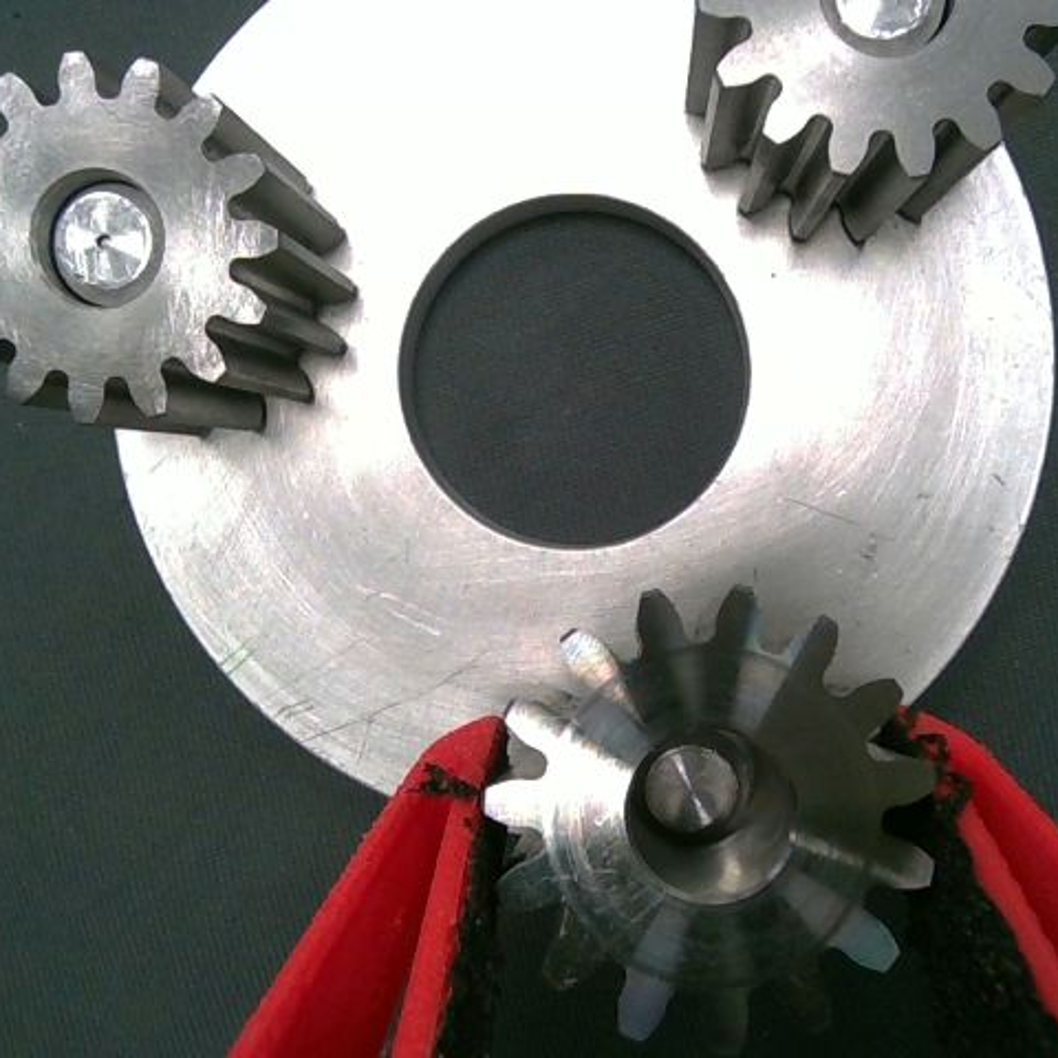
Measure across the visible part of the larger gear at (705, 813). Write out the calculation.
Physical span ≈ 4.0 cm
Edges: (530, 909), (896, 710)
Span in pixels = sqrt((896 - 530)^2 + (909 - 710)^2) = 417 px
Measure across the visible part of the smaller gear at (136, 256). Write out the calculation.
Physical span ≈ 4.3 cm
Edges: (13, 397), (248, 128)
Span in pixels = sqrt((248 - 13)^2 + (397 - 128)^2) = 357 px
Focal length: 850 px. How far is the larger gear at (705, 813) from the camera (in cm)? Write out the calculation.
Depth = focal length * physical span / span in pixels = 850 * 4.0 / 417 = 8.2 cm
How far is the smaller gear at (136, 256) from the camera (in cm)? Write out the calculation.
Depth = focal length * physical span / span in pixels = 850 * 4.3 / 357 = 10.2 cm
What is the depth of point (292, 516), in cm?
12.8
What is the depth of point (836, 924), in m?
0.08
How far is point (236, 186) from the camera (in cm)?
9.9
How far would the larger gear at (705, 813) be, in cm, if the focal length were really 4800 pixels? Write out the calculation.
Depth = focal length * physical span / span in pixels = 4800 * 4.0 / 417 = 46.0 cm
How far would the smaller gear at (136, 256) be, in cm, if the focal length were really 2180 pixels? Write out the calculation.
Depth = focal length * physical span / span in pixels = 2180 * 4.3 / 357 = 26.3 cm
